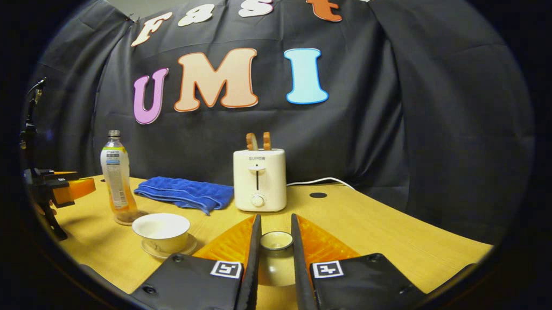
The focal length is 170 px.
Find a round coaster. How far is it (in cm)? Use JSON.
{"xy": [193, 242], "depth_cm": 20.3}
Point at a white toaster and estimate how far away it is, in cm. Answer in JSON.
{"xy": [258, 164], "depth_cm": 39.4}
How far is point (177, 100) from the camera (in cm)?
69.0
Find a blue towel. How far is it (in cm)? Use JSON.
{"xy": [190, 194], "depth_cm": 43.4}
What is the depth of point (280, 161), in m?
0.407
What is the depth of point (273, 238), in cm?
11.3
